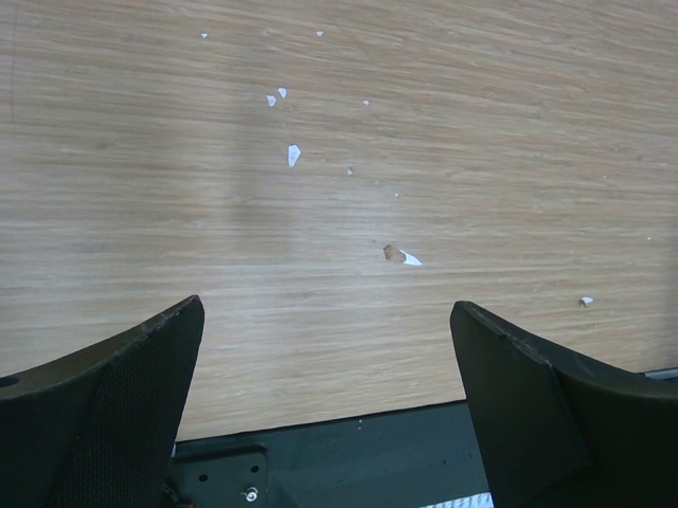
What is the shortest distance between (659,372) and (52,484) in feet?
2.048

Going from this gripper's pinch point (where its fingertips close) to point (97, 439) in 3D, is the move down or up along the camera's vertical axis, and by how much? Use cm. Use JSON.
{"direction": "down", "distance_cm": 1.8}

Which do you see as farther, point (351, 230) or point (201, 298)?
point (351, 230)

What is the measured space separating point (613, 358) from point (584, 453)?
0.488 metres

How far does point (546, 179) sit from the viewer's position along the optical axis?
39.4 cm

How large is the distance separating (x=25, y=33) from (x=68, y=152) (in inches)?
2.78

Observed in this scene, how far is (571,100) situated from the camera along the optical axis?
1.272ft

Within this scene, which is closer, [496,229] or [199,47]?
[199,47]

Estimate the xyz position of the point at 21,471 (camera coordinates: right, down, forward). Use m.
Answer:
(-0.048, 0.033, 0.063)

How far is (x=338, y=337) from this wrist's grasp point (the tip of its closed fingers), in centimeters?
20.7

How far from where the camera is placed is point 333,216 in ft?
1.084

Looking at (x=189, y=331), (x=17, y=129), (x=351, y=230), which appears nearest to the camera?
(x=189, y=331)

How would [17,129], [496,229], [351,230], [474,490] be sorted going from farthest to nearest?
[474,490] → [496,229] → [351,230] → [17,129]

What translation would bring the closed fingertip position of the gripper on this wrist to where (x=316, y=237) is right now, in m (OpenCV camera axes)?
(-0.015, -0.033, 0.179)

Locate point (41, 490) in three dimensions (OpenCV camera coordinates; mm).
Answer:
(-49, 39, 68)

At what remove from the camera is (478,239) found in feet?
1.247

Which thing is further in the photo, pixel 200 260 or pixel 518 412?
pixel 200 260

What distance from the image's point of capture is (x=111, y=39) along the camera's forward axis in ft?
0.856

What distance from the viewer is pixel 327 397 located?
0.357 m

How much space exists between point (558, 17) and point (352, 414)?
39.9cm

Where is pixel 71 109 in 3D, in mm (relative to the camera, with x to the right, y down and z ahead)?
(-170, -93, 260)

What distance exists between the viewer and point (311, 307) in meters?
0.338

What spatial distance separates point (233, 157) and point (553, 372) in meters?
0.264

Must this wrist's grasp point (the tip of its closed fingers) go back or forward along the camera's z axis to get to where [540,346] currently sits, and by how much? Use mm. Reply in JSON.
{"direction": "back", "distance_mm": 52}

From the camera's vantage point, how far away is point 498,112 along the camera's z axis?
0.364 metres

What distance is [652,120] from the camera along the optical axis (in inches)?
16.75

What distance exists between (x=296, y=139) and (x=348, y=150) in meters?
0.042
